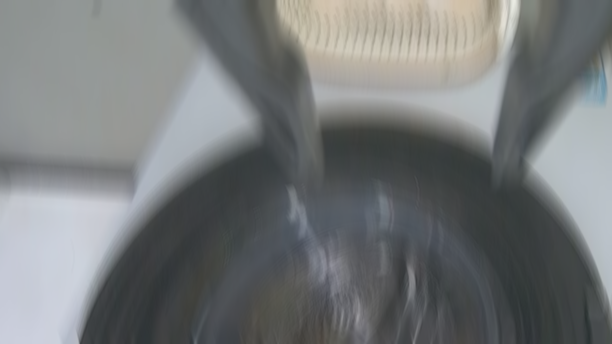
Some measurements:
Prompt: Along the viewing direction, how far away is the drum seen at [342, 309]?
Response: Approximately 47.9 centimetres.

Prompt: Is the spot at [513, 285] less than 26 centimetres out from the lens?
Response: no

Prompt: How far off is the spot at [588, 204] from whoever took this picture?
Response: The camera is 41.9 centimetres from the spot at [588, 204].

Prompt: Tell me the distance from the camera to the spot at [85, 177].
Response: Depth: 135.5 centimetres.

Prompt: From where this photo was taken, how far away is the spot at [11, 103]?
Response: Around 114.0 centimetres.

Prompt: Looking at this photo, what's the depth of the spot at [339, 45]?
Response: I'd estimate 60.0 centimetres.

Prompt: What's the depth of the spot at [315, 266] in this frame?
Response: Approximately 51.3 centimetres.

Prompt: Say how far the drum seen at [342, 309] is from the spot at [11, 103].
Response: Straight line: 102.5 centimetres.

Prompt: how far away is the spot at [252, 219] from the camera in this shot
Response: Depth: 50.6 centimetres.

